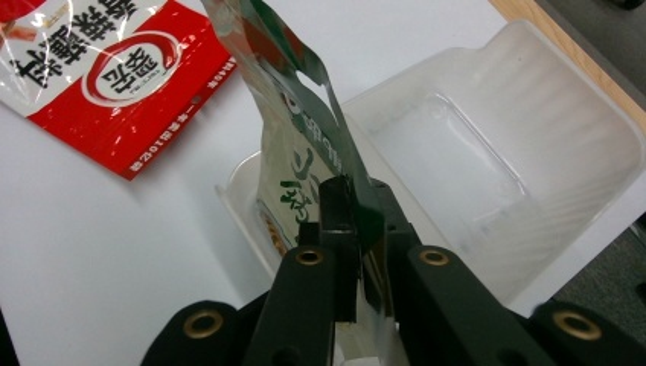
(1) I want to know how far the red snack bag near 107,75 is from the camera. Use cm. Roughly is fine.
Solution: 26 centimeters
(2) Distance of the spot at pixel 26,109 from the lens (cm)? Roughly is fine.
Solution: 24 centimeters
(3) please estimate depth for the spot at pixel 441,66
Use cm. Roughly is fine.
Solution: 27 centimeters
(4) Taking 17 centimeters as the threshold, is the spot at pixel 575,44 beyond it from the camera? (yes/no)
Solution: yes
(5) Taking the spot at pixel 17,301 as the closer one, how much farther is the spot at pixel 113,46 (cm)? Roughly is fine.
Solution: 7 centimeters
